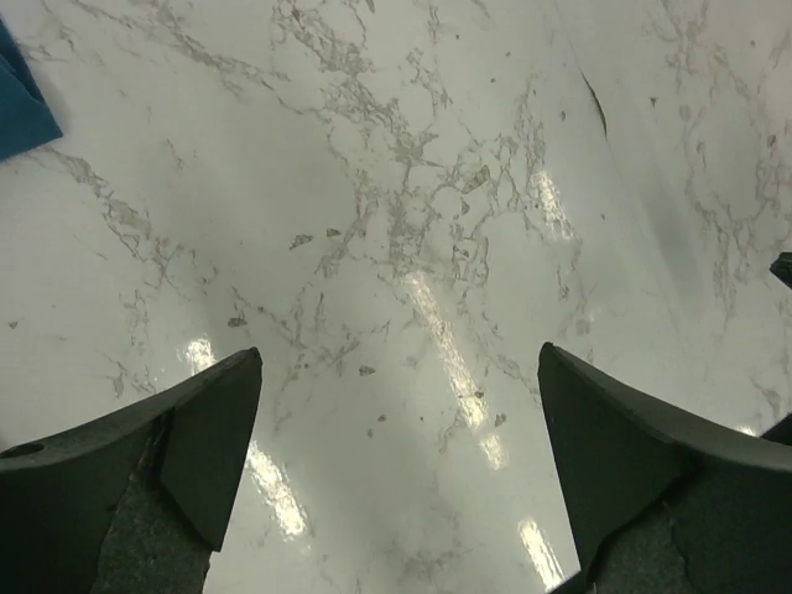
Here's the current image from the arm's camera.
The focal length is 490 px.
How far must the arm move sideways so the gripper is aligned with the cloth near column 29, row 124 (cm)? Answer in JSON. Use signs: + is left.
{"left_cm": 18.5}

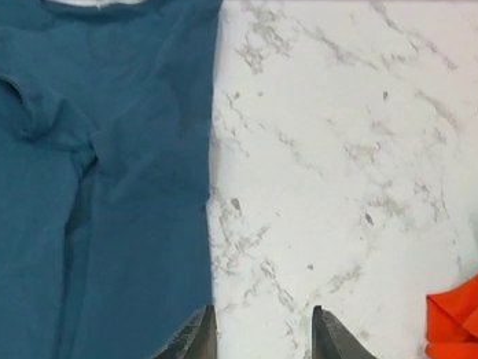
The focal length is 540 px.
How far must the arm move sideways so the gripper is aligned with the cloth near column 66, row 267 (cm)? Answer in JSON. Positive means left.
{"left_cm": 16.9}

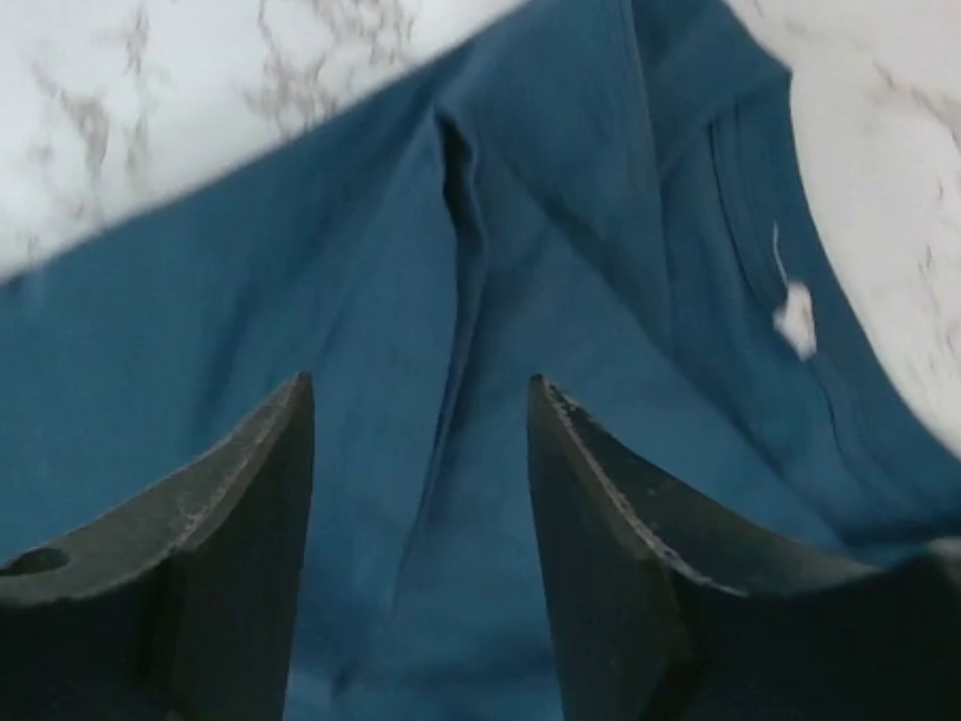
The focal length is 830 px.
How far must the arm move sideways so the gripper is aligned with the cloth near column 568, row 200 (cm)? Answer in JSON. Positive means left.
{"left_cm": -4.7}

